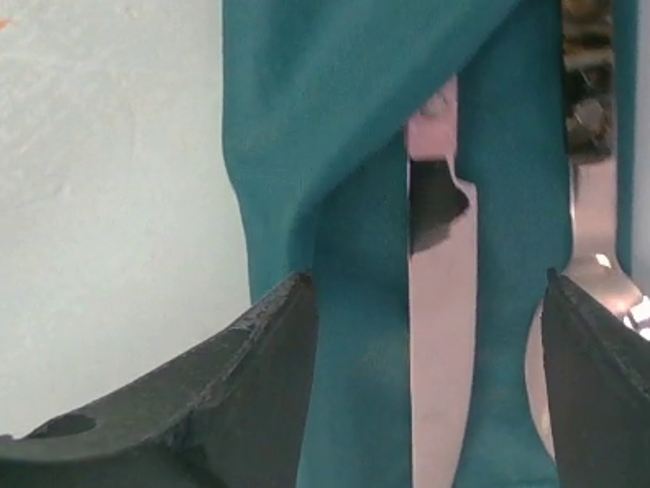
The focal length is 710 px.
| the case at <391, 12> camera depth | 15 cm. |
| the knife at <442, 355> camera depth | 18 cm. |
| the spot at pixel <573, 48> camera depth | 15 cm. |
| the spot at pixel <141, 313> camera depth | 21 cm. |
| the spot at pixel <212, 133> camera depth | 19 cm. |
